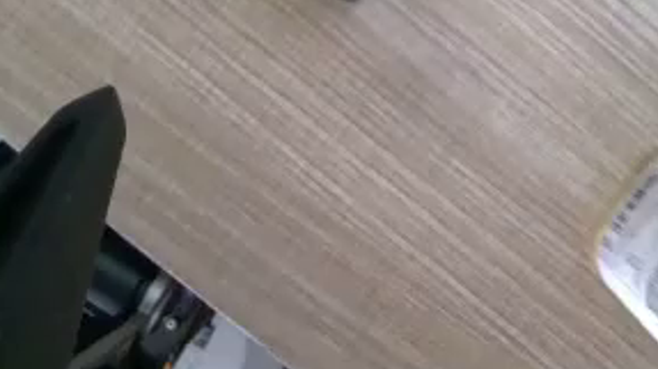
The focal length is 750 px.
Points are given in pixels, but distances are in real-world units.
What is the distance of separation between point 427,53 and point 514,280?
0.290 feet

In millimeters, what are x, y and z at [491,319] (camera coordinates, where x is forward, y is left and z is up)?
(275, -60, -49)

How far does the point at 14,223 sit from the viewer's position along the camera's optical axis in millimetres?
90

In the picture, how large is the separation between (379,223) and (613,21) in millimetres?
110

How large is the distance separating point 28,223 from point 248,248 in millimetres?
194

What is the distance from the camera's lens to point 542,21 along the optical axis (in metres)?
0.260

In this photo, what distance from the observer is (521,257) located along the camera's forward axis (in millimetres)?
271

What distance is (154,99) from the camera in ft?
0.916

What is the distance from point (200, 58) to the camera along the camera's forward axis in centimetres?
27.5

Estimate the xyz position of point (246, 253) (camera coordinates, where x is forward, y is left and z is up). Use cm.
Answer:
(28.3, 3.0, -2.5)

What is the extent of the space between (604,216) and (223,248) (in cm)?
14.0

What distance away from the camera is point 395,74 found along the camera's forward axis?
0.879 feet

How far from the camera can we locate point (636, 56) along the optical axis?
25.8cm

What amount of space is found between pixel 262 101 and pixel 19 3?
0.100 m

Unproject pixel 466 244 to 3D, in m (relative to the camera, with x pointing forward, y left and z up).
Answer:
(0.273, -0.050, -0.021)

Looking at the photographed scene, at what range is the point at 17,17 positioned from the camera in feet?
0.925

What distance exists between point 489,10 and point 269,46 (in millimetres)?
80

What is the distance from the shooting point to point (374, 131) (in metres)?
0.271
